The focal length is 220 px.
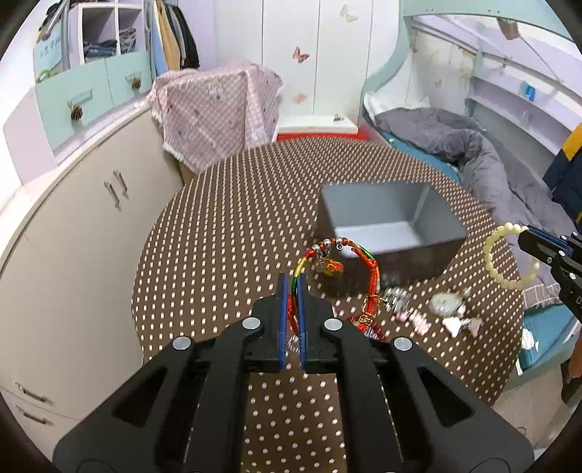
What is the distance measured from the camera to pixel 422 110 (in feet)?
4.19

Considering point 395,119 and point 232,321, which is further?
point 395,119

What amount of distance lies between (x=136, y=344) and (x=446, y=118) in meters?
2.15

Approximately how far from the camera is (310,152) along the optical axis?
41.9 cm

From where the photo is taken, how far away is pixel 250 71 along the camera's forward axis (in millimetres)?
802

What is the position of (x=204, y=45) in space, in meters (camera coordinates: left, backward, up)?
(0.596, -1.070, 1.218)

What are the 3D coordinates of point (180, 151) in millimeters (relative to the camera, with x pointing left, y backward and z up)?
(554, -983, 367)

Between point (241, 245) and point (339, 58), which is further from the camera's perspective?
point (339, 58)

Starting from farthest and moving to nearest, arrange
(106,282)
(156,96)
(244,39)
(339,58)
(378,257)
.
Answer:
(339,58) → (244,39) → (156,96) → (106,282) → (378,257)

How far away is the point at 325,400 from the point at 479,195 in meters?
0.90

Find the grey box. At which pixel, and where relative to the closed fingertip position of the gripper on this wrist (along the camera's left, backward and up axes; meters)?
(386, 222), offset (-0.121, -0.142, 0.039)

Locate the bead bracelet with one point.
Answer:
[509,257]

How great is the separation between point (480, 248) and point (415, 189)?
0.15 meters

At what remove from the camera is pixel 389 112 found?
131.1 centimetres

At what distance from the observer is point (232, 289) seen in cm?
21.3

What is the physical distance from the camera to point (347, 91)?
1.47 metres

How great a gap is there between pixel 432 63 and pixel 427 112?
22.53 inches

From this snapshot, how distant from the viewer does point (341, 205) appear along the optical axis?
0.24 meters

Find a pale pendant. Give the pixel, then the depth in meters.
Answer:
(446, 302), 0.185 meters

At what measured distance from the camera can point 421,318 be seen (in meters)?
0.18
